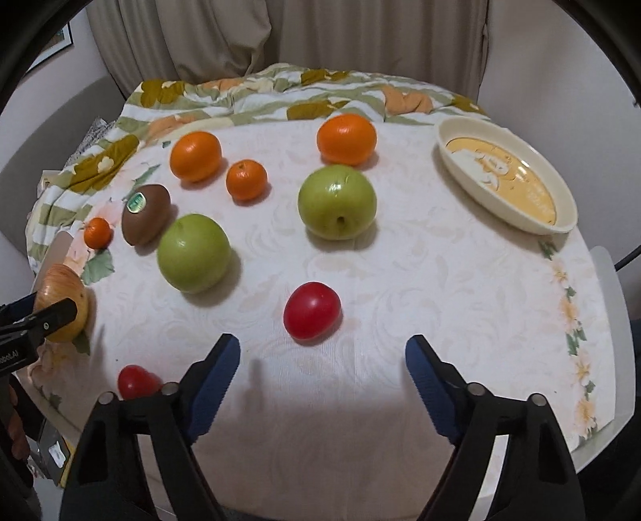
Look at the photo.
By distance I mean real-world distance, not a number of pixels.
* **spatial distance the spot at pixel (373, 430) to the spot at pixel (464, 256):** 14 cm.
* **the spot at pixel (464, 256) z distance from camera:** 17 cm.
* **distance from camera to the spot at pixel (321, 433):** 12 cm.
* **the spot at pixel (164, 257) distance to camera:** 13 cm.
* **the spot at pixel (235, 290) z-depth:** 17 cm.
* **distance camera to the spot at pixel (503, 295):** 15 cm.
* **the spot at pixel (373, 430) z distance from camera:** 12 cm.
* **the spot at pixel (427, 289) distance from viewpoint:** 16 cm.
